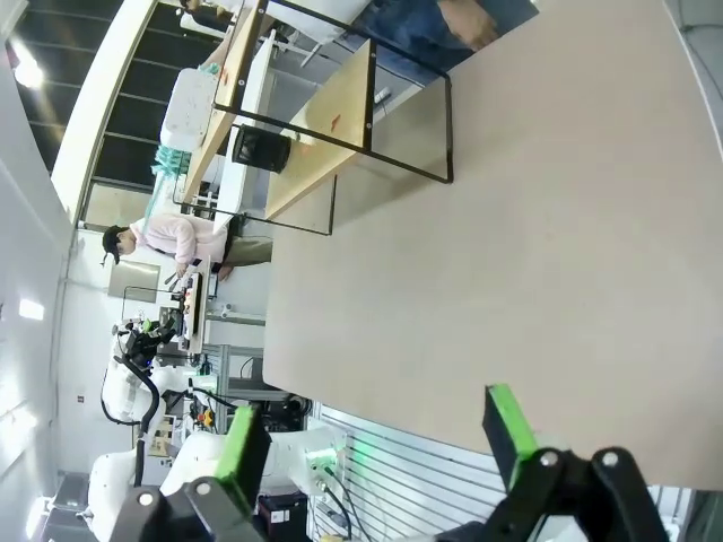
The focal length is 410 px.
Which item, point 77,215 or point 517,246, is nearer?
point 517,246

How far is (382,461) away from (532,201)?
684 mm

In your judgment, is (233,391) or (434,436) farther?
(233,391)

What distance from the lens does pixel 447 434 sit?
20.98 inches

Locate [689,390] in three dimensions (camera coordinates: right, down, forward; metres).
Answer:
(0.295, 0.100, 0.271)

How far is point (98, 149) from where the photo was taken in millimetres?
4815

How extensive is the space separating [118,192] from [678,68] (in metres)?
6.270

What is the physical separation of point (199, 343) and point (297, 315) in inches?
62.75

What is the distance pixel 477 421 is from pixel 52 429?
21.284 ft

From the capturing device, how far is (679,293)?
0.295m

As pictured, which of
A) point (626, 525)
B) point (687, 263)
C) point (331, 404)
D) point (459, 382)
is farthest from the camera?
point (331, 404)

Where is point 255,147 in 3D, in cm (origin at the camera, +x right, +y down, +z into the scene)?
(-21.2, -26.3, 76.4)

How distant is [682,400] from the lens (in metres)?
0.275

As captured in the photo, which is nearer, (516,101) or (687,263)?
(687,263)

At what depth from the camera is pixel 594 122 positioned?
1.279 ft

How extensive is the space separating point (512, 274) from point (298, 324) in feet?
2.165

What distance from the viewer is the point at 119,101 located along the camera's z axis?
490.2 centimetres

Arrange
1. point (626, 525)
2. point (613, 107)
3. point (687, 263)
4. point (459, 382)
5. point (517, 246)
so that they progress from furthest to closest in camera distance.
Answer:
point (459, 382)
point (517, 246)
point (613, 107)
point (687, 263)
point (626, 525)

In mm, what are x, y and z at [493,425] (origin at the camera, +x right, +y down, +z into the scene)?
(44, 49, 126)

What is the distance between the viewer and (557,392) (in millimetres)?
398

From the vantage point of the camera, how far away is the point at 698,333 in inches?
10.74

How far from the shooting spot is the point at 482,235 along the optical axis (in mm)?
530

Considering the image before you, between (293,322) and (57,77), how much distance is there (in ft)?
20.259
